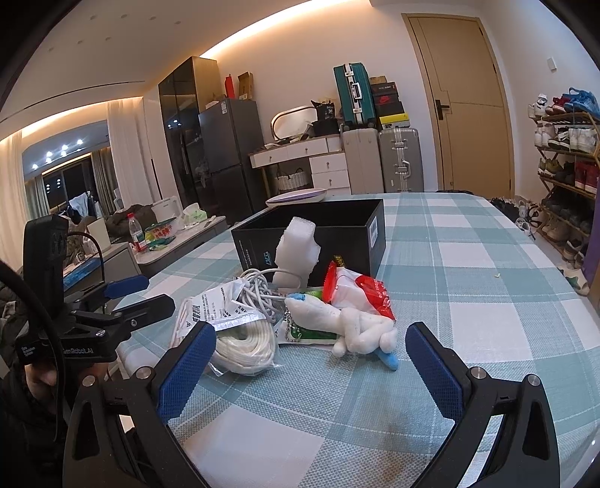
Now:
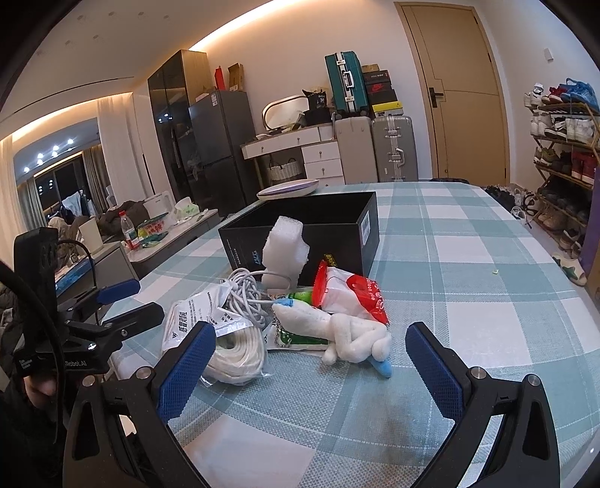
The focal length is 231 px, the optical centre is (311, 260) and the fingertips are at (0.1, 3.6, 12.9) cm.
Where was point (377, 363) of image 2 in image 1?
[384, 356]
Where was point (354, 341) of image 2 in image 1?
[364, 332]
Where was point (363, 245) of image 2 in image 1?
[371, 248]
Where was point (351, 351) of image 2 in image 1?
[360, 342]
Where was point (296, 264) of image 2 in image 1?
[307, 264]
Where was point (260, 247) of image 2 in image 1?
[274, 246]
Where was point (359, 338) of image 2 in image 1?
[368, 330]
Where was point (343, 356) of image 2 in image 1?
[352, 348]
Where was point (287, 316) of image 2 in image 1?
[299, 310]
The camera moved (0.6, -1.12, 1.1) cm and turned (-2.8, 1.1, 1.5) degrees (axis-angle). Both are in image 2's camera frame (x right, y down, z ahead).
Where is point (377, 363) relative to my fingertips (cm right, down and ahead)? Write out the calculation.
Match in image 1: (384, 356)
Lens distortion: too large to triangulate
Depth by eye ≈ 14.3 cm
Right of the camera ≈ 4.5 cm
Down from the camera ≈ 7.1 cm
Offset = (right, down, depth) − fingertips = (4.5, 7.1, 14.3) − (0.1, 3.6, 12.9) = (4.4, 3.5, 1.4) cm
Between the fingers? no
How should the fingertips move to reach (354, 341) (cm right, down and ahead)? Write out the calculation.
Match in image 1: (364, 332)
Lens distortion: small
With the camera's turn undone = (364, 332) rotated by (2.8, -1.1, -1.5) degrees = (360, 318)
Parallax in y = 318 − 341 = -23 px
Pixels from centre = 318 − 260 = 58 px
Depth = (focal length × move down − pixels from centre × move ahead) ÷ parallax = (231 × (-1.12) − 58 × 1.1) ÷ (-23) = (-258.72 − 63.8) ÷ (-23) = -322.52 ÷ (-23) = 14.0 cm
Right of the camera ≈ 2.8 cm
Down from the camera ≈ 5.2 cm
Offset = (right, down, depth) − fingertips = (2.8, 5.2, 14.0) − (0.1, 3.6, 12.9) = (2.7, 1.6, 1.1) cm
Between the fingers? maybe
